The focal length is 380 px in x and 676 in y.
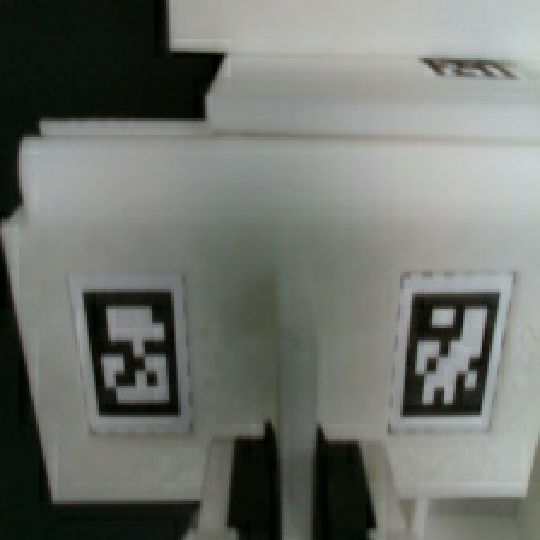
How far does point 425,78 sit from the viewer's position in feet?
0.29

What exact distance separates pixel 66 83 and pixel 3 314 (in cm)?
6.4

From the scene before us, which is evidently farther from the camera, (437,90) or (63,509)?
(63,509)

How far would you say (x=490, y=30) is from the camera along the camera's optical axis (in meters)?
0.10

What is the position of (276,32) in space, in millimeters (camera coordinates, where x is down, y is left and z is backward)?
(-34, -1, -99)

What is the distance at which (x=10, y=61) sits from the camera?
0.427 ft

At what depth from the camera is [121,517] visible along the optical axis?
180 mm

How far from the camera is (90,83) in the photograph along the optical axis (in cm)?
13.2

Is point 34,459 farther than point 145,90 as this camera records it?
Yes

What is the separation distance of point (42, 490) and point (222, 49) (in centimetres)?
15.2

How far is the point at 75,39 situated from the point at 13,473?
0.12m

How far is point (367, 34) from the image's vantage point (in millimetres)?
99

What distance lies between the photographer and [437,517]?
0.17 m

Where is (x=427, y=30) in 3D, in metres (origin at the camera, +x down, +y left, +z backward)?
(-0.034, -0.039, -0.097)

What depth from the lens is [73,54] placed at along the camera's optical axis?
130 millimetres

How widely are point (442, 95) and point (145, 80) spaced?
0.313 ft

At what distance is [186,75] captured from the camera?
0.13 m

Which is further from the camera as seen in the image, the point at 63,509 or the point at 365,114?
the point at 63,509

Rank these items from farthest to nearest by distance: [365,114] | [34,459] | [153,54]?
[34,459] → [153,54] → [365,114]

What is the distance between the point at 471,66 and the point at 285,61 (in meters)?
0.05

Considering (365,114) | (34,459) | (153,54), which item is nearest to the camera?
(365,114)

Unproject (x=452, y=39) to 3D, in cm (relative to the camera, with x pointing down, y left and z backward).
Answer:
(-3.3, -4.6, -9.8)
